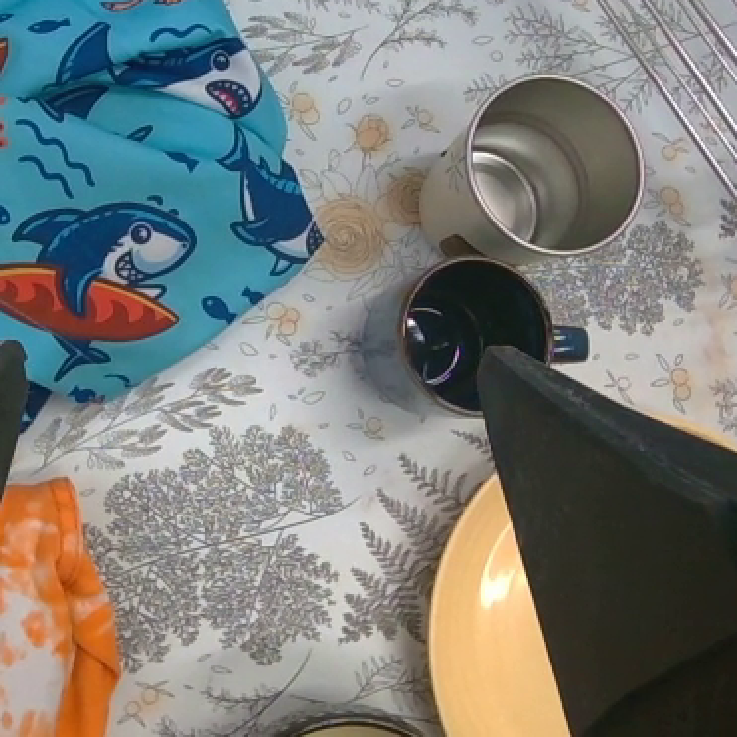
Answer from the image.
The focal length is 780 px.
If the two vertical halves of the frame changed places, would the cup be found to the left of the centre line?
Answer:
Yes
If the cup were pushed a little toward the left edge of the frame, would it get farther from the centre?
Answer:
No
